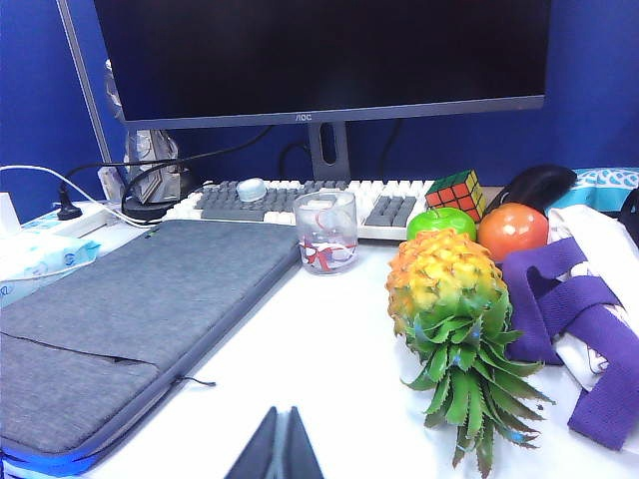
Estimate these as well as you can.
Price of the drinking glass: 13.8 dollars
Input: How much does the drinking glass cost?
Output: The drinking glass costs 13.8 dollars.
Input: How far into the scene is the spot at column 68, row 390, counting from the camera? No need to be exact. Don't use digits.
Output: Fifteen inches.
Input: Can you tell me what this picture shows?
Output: A white desk holds a monitor, a keyboard, a clear glass, a dark grey flat case or mat, a pineapple, other fruit, a puzzle cube and some purple and white fabric.
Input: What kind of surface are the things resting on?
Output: A white desktop
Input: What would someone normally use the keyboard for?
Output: A keyboard is normally used for typing text and commands into a computer.
